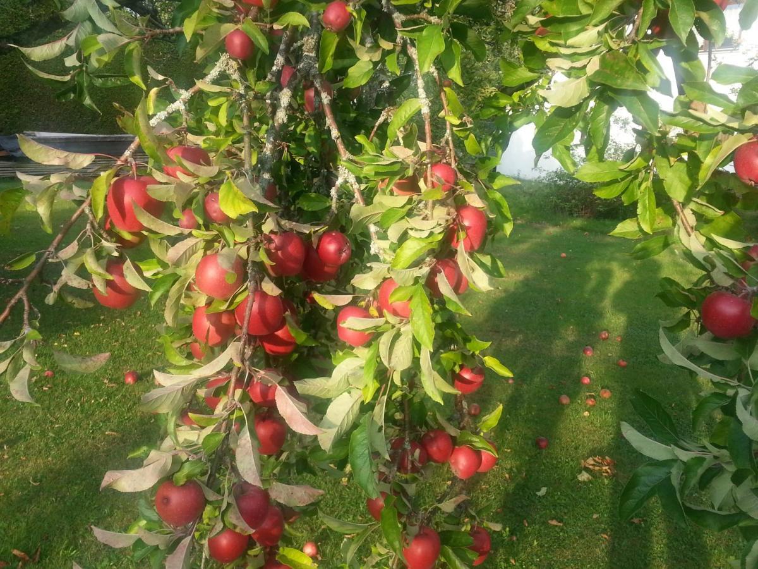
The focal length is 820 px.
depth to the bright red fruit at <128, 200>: 36.8in
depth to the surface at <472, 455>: 47.2in
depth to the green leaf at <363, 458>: 36.6in
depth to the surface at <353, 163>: 40.5in
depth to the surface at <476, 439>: 46.3in
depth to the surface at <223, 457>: 36.5in
